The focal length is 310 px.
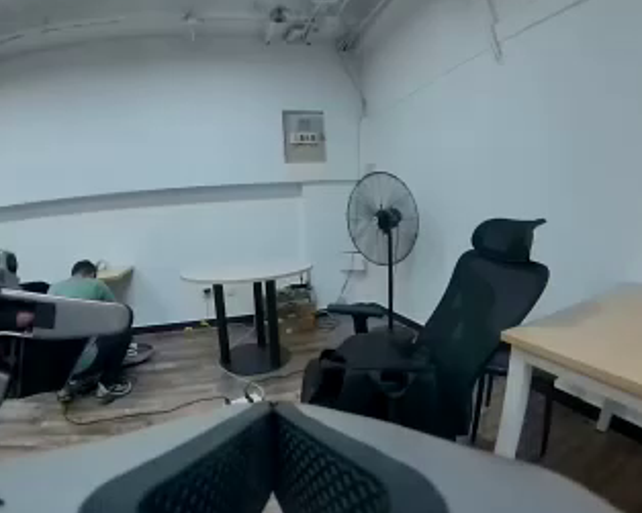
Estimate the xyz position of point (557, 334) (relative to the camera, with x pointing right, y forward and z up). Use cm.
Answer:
(65.1, 73.9, -21.0)

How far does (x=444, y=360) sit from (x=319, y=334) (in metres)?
1.837

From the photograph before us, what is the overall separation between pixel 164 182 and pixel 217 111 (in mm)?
878

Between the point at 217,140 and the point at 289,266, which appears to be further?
the point at 217,140

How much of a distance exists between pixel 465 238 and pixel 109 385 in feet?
8.888

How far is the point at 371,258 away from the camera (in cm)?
275.1

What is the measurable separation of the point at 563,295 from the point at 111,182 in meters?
3.584

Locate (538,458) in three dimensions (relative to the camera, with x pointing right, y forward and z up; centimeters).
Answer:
(101.4, 112.1, -90.7)

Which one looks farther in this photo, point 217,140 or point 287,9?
point 217,140

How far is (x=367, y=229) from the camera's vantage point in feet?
8.915

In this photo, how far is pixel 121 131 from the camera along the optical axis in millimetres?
2433

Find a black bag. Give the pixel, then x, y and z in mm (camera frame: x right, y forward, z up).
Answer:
[362, 377], at (105, 720, -291)

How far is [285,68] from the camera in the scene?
9.515 feet

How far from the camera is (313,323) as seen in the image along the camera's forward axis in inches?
117.01

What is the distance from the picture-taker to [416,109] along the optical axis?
8.055ft

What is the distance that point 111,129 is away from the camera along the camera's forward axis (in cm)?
239.4

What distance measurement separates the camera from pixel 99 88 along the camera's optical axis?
228.4 centimetres
